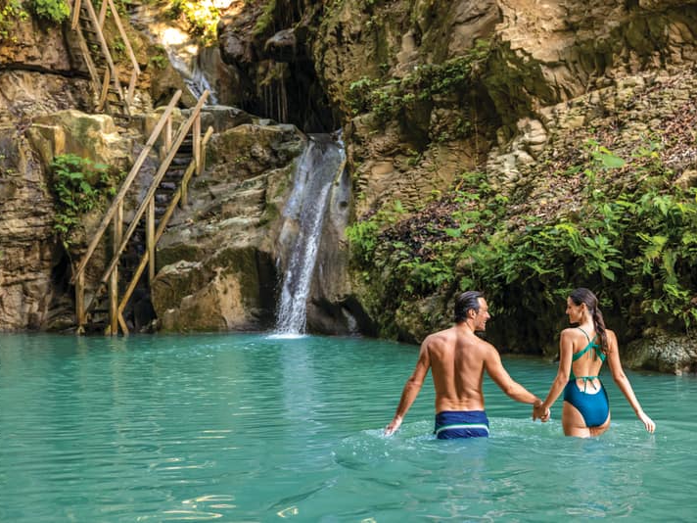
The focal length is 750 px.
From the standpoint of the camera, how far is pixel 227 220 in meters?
19.5

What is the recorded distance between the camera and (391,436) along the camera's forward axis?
558 cm

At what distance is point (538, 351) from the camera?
11.6 metres

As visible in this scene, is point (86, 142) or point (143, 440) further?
point (86, 142)

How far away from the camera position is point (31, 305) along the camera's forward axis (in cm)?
2050

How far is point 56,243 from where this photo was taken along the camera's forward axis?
67.2 feet

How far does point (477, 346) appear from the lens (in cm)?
519

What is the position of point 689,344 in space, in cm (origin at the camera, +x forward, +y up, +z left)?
(941, -103, -425)

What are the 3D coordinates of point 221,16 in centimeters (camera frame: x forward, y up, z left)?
(3012, 987, 510)

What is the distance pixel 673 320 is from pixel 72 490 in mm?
7682

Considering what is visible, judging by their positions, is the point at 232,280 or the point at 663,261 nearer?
the point at 663,261

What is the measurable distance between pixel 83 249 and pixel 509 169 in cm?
1147

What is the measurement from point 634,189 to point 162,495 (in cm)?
915

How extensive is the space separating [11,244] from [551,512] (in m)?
19.1

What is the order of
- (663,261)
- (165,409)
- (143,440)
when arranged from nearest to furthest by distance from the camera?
(143,440)
(165,409)
(663,261)

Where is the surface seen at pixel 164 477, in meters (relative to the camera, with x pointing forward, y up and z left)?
(4.77, -1.38, 1.17)

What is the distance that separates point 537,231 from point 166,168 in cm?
1183

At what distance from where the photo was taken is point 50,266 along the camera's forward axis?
2065 centimetres

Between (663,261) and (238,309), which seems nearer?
(663,261)

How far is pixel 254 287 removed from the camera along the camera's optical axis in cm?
1836

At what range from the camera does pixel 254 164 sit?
21.4 m

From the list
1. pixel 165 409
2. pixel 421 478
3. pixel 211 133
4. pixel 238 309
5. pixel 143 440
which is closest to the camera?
pixel 421 478

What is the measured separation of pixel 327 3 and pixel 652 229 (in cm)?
1548
